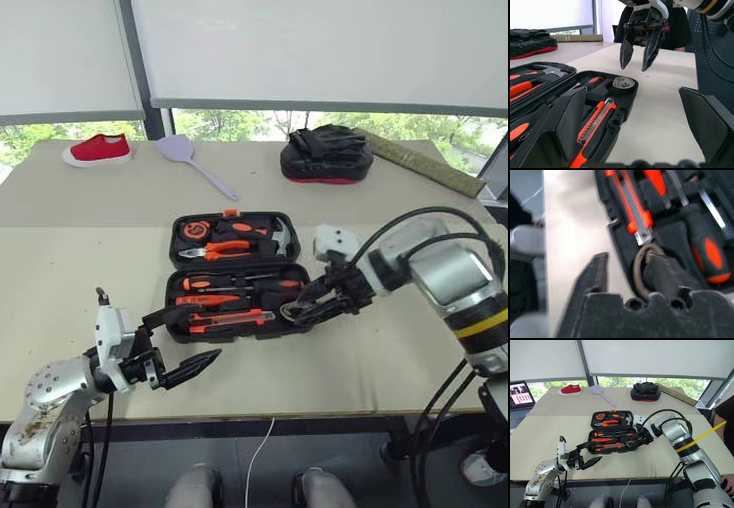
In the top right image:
depth reading for the dark grey tape roll near [622, 83] (centimetres) = 26.9
the point at [561, 144] depth (centimetres) = 6.3
depth to the point at [631, 100] (centimetres) = 22.0
camera range to the point at [654, 18] (centimetres) = 22.3
3D distance between the point at [716, 117] and the dark grey tape roll near [622, 83] (centimetres) = 20.9
camera-to-point at [716, 117] distance (centimetres) = 6.5
farther item, the point at [518, 38] vs the point at [611, 102] = point at [518, 38]
measured depth of the point at [615, 38] (centimetres) = 93.5
